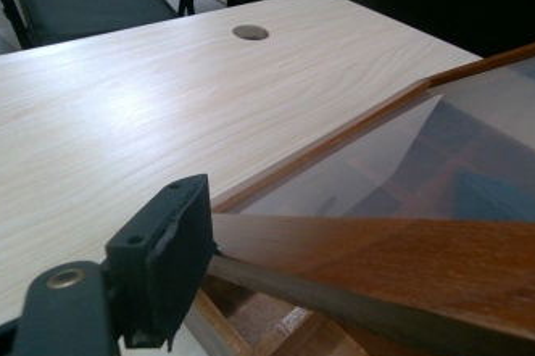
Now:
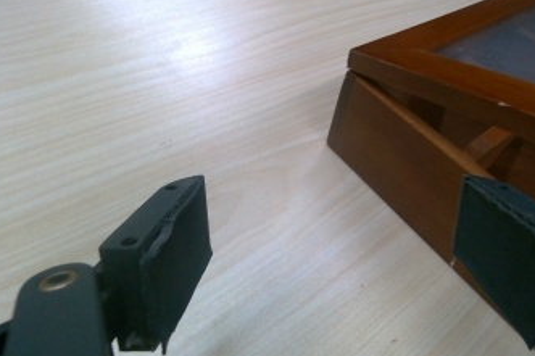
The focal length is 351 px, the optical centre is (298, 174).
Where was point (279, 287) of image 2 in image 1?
out of view
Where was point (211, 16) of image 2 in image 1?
[76, 161]
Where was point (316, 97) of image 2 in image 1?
hidden
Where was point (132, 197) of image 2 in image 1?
out of view
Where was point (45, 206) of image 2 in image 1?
out of view
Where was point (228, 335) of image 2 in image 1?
out of view
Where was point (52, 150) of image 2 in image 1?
out of view
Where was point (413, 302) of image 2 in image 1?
out of view
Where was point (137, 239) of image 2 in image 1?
on the gripper
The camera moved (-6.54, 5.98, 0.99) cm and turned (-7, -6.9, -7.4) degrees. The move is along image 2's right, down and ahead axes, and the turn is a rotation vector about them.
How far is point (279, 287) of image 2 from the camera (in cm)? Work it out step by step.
Same point in image 1: out of view, so can't triangulate
Estimated depth ≈ 15.3 cm
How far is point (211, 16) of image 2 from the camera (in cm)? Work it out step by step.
Same point in image 1: (76, 161)
Lens distortion: small
Without the rotation = (76, 161) rotated by (7, 6.9, 7.4) degrees = (134, 95)
Disparity in y = 95 - 16 = 79 px
Pixels from centre = 95 - 174 = -79 px
Depth = (focal length × move down - pixels from centre × move ahead) / disparity = (351 × 5.98 - (-79) × 0.99) / 79 = (2098.98 - (-78.21)) / 79 = 2177.19 / 79 = 27.6 cm
